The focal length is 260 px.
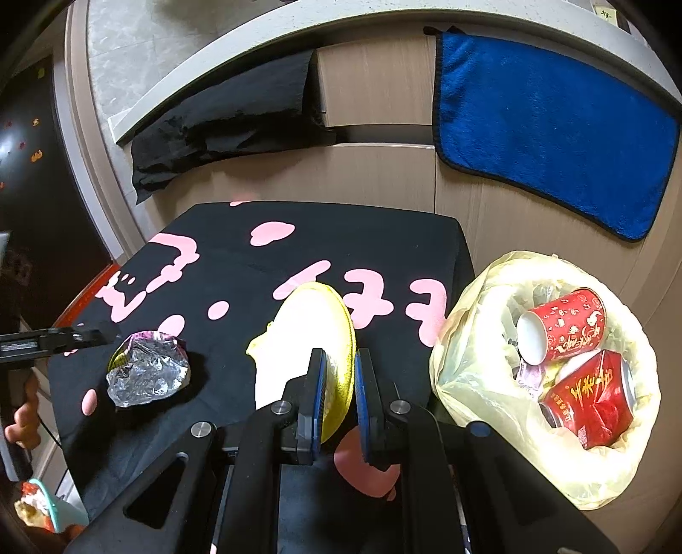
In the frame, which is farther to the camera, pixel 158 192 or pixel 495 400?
pixel 158 192

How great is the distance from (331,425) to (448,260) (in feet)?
0.720

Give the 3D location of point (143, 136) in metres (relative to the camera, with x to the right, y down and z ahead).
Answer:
(-0.526, -0.410, 0.462)

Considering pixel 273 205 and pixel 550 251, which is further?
pixel 273 205

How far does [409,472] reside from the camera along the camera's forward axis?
0.051 m

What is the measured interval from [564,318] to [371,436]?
20.7cm

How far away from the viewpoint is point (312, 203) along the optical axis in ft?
1.364

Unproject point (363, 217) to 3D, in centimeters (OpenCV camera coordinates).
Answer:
(3.4, -10.0, 35.5)

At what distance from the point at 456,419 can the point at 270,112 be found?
0.408m

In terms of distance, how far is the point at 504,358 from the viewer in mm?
152

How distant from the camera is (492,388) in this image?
143 millimetres

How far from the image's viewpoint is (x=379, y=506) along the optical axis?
0.121m

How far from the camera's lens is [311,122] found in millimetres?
313

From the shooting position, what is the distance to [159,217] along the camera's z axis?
0.719 m

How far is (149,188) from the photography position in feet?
1.846

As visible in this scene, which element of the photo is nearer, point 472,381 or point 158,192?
point 472,381

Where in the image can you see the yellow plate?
(310, 341)

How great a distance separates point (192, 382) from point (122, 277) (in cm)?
36.4
